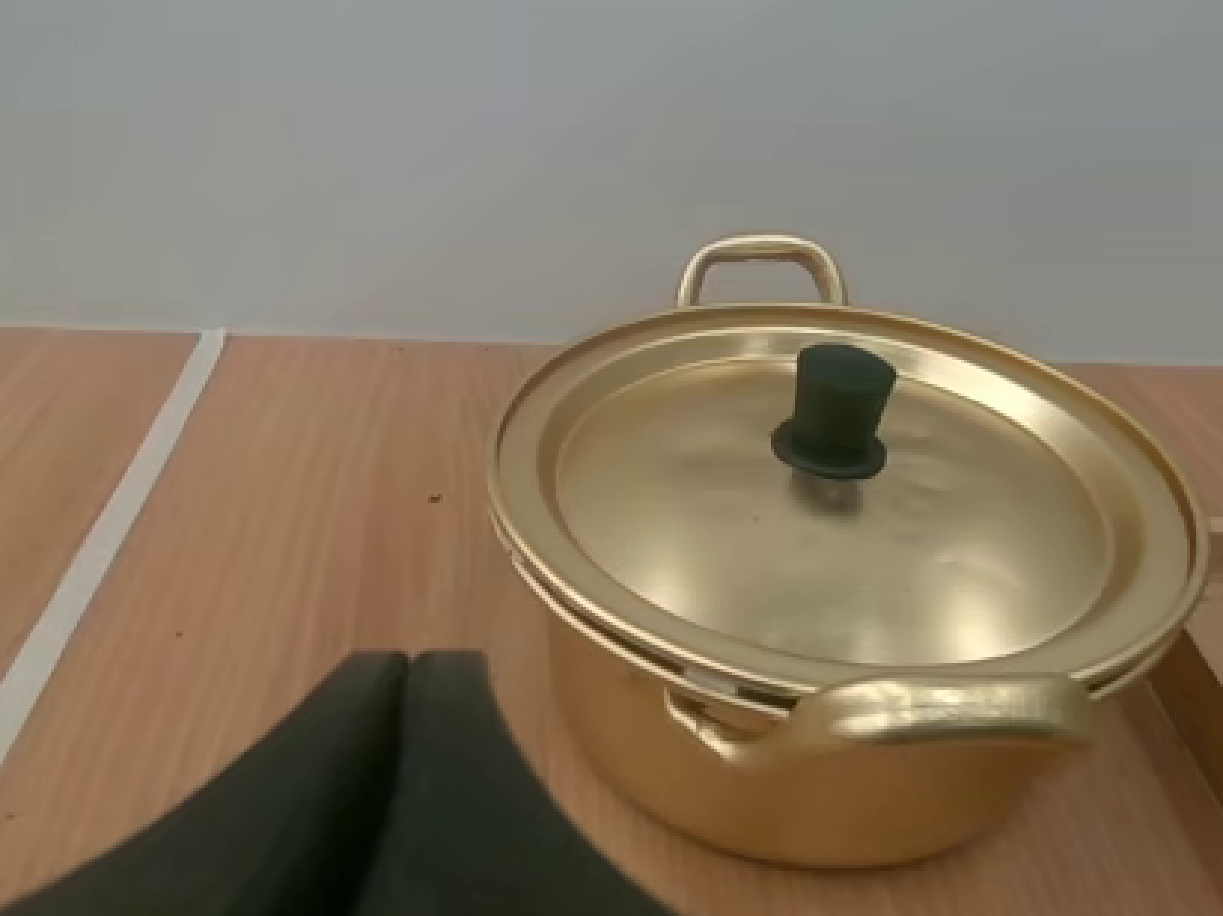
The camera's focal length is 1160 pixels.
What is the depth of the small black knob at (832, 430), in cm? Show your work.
Physical span ≈ 3.2 cm
Endpoints: (818, 477), (859, 349)
Apparent span = √((859 − 818)² + (477 − 349)²) = 134 px
Distance from the camera = focal length × physical span / apparent span = 1160 × 3.2 / 134 = 27.7 cm
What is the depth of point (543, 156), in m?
0.46
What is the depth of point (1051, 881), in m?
0.27
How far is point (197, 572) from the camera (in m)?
0.36
